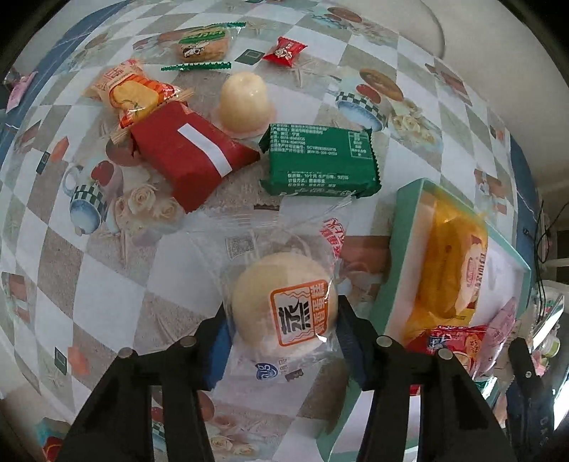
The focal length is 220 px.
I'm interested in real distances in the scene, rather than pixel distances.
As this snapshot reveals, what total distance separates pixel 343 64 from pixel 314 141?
13.2cm

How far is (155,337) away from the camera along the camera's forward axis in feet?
0.400

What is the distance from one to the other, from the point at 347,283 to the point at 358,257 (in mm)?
19

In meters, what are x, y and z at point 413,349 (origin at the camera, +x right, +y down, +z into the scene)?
(0.093, 0.075, 0.124)

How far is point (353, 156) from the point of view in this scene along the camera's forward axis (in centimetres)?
12.5

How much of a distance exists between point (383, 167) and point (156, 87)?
0.601 ft

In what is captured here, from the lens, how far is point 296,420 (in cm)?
13.2

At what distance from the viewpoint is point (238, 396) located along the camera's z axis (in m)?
0.127

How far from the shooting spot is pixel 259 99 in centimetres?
11.6

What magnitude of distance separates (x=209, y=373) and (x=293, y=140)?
0.124m

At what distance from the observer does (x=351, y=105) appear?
0.156 meters

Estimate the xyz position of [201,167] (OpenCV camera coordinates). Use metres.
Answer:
(-0.046, -0.043, 0.111)

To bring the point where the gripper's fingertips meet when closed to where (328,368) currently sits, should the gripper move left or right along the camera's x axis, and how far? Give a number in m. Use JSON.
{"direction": "right", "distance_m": 0.032}

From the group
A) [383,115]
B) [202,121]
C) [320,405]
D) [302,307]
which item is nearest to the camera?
[302,307]

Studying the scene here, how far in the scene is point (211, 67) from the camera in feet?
0.433

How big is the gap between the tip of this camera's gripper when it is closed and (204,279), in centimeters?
5.1

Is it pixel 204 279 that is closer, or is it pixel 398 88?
pixel 204 279

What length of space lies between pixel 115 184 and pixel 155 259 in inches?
2.72

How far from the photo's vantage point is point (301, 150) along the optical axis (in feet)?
0.392

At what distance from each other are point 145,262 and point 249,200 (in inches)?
3.25

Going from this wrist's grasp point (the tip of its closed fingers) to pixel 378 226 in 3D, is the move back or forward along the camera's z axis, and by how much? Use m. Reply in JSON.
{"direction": "forward", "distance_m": 0.020}

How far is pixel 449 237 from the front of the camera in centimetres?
12.3

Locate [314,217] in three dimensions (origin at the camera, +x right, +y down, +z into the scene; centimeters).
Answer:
(2.0, -1.8, 14.3)

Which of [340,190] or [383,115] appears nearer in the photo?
[340,190]

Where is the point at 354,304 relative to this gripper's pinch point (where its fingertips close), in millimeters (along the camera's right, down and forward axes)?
(50, 8, 14)

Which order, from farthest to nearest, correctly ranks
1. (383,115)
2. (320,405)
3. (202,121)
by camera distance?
(383,115) > (320,405) > (202,121)

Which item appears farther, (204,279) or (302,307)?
(204,279)
